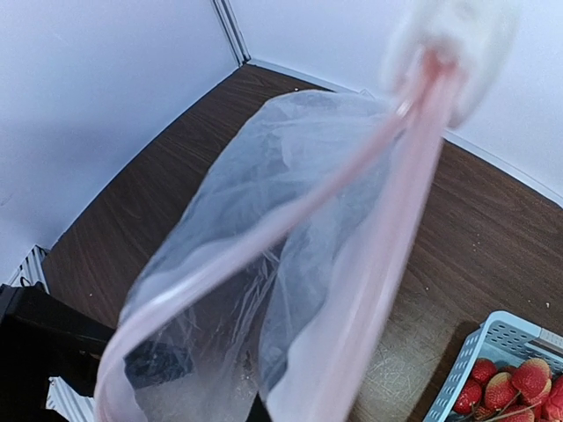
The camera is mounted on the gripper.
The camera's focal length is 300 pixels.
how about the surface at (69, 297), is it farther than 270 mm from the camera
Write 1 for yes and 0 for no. 1
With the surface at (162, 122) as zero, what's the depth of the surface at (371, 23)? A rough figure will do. about -252 mm
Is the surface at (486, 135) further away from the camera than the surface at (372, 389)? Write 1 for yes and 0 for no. 1
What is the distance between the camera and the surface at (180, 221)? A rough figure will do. about 474 mm
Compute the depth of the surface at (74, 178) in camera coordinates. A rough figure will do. about 545 mm
